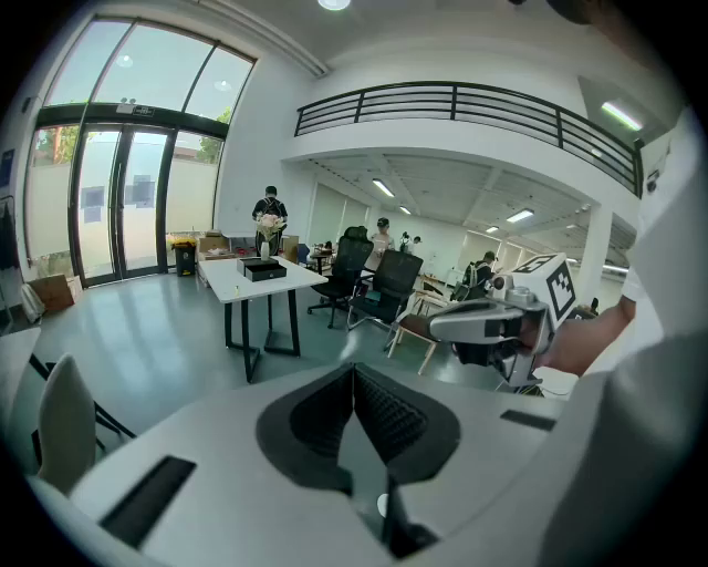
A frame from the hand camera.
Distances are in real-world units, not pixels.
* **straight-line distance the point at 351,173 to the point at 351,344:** 4.3 m
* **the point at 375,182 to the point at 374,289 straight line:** 2.7 m
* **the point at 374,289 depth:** 2.0 m
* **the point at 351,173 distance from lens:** 4.1 m
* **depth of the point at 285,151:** 2.9 m
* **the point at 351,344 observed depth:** 1.7 m
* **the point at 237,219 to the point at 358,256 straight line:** 2.6 m
